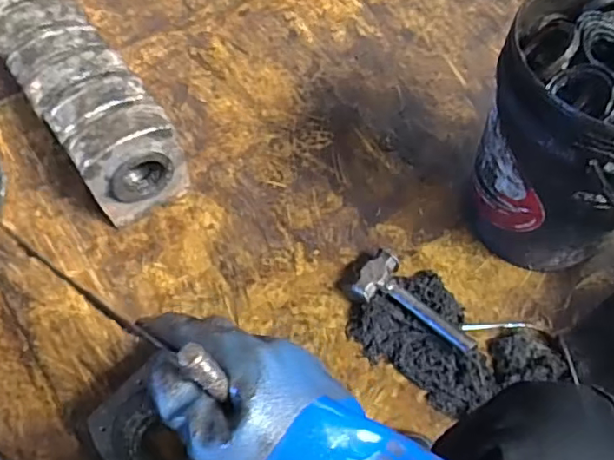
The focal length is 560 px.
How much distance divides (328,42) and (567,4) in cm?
57.3

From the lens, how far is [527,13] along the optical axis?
78.3 cm

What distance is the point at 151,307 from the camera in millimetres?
955

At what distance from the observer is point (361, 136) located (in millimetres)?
1138

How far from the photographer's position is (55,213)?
1.064 m

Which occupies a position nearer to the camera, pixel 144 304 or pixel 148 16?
pixel 144 304

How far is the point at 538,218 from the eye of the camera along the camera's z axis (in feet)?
2.732

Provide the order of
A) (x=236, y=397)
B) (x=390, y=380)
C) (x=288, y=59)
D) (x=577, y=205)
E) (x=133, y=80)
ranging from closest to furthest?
(x=236, y=397) → (x=577, y=205) → (x=390, y=380) → (x=133, y=80) → (x=288, y=59)

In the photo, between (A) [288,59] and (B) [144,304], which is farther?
(A) [288,59]

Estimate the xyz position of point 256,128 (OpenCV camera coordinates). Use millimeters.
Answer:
(-99, -203, 1154)

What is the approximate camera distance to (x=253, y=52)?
4.133 ft

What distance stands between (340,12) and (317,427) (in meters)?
1.198

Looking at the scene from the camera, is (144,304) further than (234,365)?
Yes

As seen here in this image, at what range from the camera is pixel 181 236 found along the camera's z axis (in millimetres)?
1026

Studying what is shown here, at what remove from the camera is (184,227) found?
1038 millimetres

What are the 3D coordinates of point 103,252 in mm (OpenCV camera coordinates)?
(-358, 41, 1020)

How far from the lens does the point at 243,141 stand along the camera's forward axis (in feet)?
3.733

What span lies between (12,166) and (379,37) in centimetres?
80.5

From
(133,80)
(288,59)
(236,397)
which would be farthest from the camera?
(288,59)

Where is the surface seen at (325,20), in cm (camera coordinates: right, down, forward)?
(4.4, -47.5, 131.0)

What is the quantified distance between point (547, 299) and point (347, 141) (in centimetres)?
48.4

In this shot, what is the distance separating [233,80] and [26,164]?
43.9 centimetres

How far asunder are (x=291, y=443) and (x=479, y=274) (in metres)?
0.757
